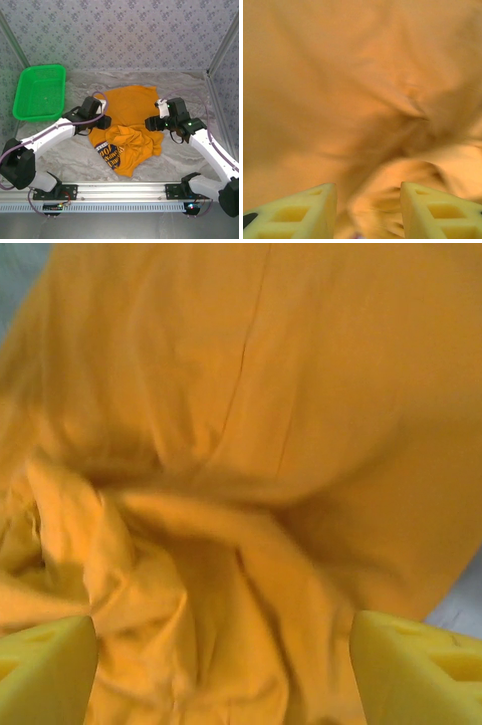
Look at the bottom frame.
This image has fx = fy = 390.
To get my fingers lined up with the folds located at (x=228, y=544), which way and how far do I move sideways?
Right: 0.005 m.
